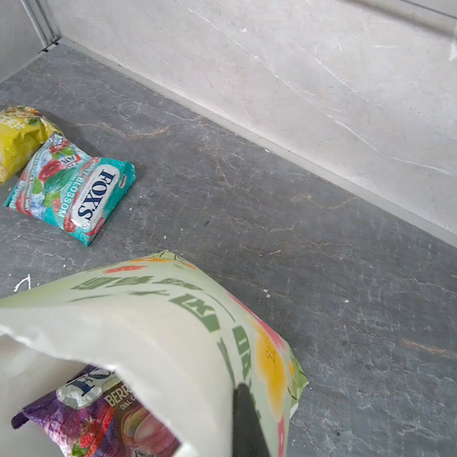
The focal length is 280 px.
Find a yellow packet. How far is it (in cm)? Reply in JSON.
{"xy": [5, 142], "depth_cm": 39.7}
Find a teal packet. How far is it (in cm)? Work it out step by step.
Pixel: (75, 189)
Opposite edges: (27, 165), (115, 207)
Apparent size = √((115 - 27)² + (207 - 165)²) = 98 px
Physical size ≈ 14.0 cm
Depth = focal length × physical size / apparent size = 280 × 14.0 / 98 = 40.0 cm
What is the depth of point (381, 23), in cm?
29.3
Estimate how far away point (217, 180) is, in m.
0.442
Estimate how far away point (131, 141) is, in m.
0.472
